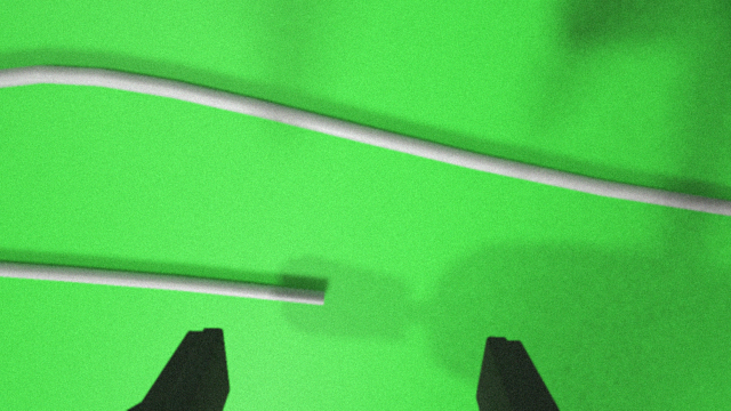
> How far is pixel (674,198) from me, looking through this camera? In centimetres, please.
16.4 cm.
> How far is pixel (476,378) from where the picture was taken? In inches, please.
8.1 in.
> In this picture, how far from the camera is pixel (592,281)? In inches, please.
7.3 in.
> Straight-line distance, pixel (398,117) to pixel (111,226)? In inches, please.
4.5 in.
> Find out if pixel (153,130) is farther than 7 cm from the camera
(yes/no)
Yes.
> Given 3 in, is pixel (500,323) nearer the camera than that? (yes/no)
No.
